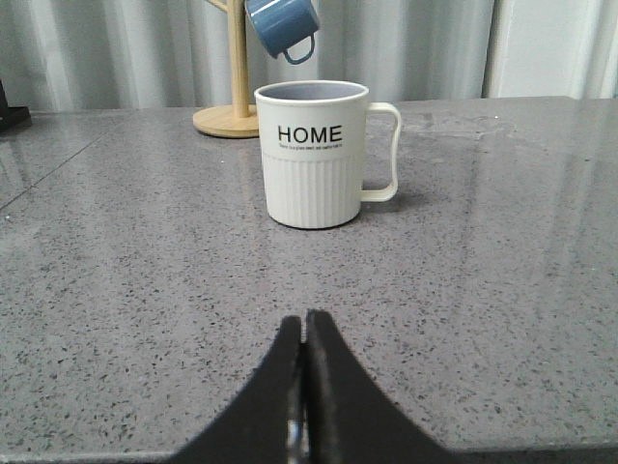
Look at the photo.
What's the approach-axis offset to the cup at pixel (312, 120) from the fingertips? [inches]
Approx. 8.0in.
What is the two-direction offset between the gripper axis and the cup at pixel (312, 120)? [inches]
Right by 0.1in and up by 1.0in.
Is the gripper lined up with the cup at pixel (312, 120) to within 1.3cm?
no
